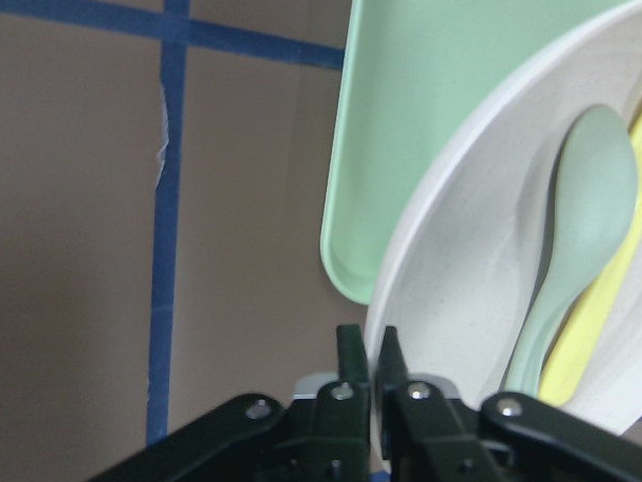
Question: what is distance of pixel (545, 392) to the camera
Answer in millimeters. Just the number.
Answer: 206

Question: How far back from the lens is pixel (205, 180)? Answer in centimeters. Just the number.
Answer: 21.5

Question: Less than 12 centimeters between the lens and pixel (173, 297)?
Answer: no

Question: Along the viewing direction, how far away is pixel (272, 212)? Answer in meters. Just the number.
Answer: 0.230

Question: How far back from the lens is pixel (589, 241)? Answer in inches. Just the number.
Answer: 6.8

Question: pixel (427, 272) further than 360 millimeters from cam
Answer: no

